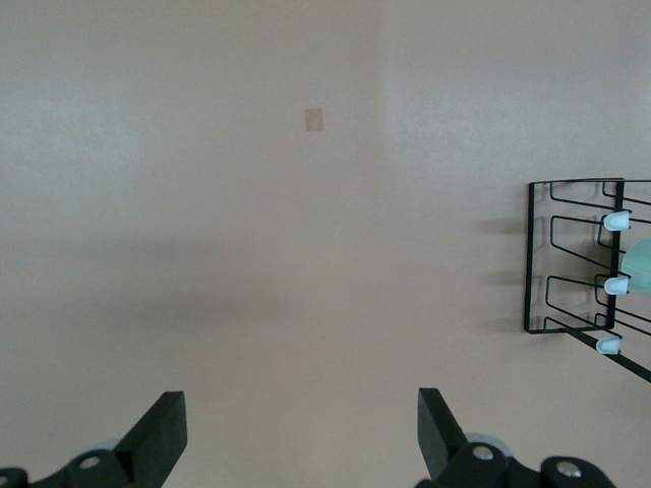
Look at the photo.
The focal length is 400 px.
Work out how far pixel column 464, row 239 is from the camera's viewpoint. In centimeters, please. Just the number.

57.0

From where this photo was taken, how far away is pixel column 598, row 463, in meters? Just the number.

0.636

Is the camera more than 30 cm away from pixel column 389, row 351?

Yes

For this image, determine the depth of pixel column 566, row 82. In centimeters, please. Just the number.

53.4

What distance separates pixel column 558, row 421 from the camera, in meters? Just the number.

0.622

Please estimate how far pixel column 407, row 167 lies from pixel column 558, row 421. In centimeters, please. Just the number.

47.2

